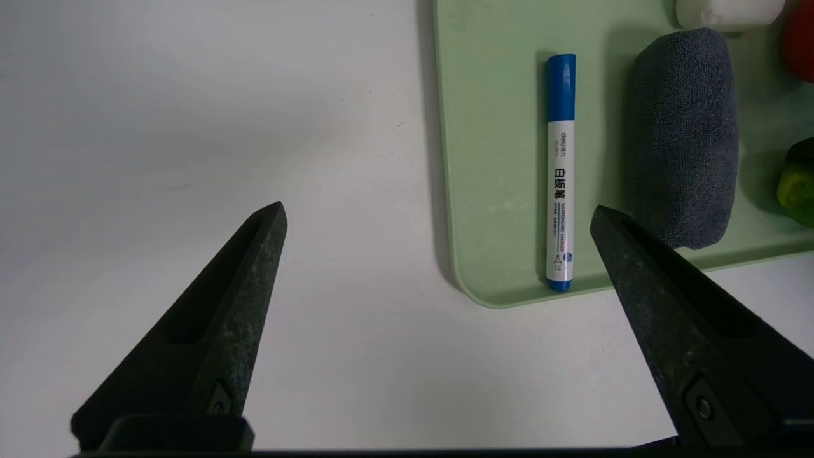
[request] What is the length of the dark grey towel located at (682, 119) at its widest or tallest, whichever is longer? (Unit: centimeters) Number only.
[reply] 12.1
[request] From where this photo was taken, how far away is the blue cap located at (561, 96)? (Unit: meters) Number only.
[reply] 0.241
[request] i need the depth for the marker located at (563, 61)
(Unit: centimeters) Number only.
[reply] 23.7
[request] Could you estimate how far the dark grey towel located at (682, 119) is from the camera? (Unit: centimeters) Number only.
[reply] 23.2
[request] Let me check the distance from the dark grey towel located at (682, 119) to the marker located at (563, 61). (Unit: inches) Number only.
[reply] 3.0
